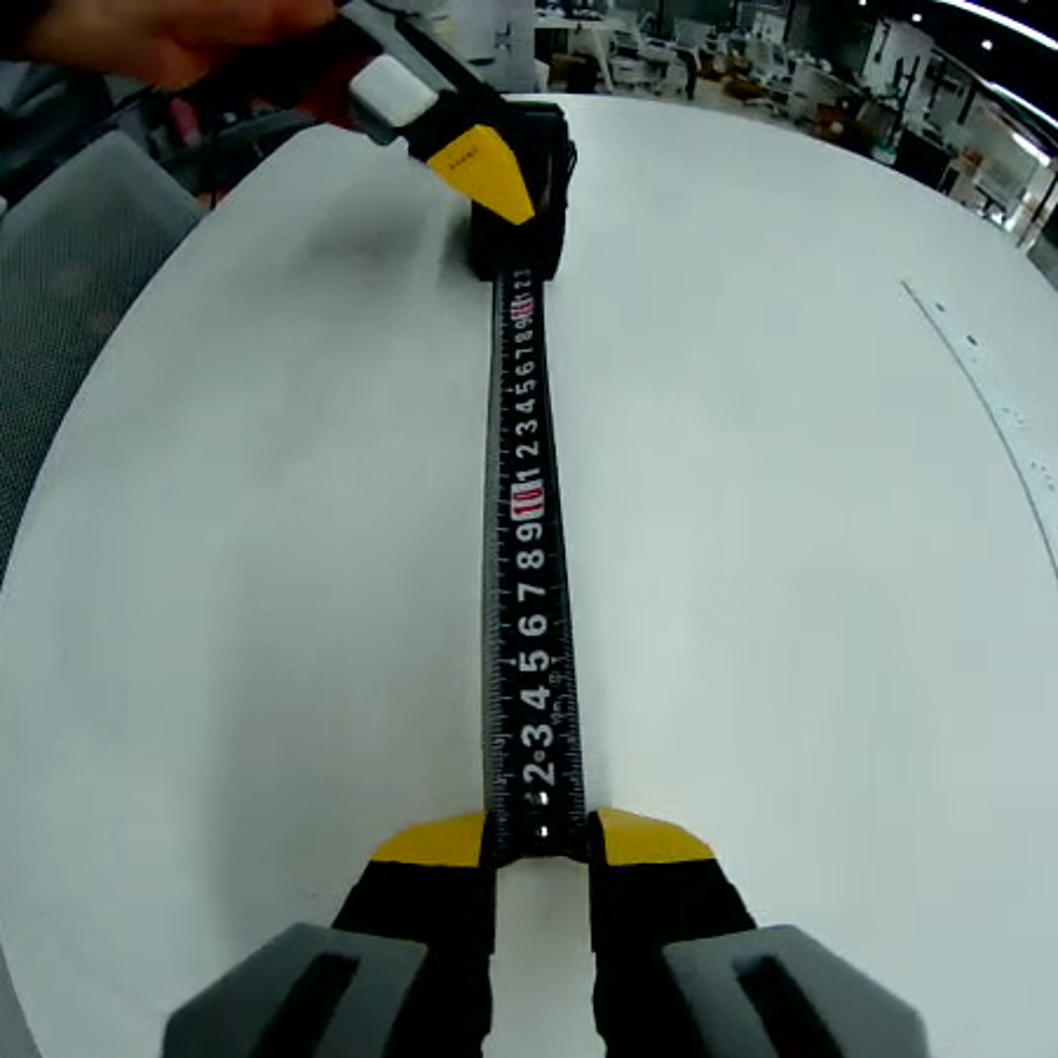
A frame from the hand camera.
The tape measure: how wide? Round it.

0.02 m

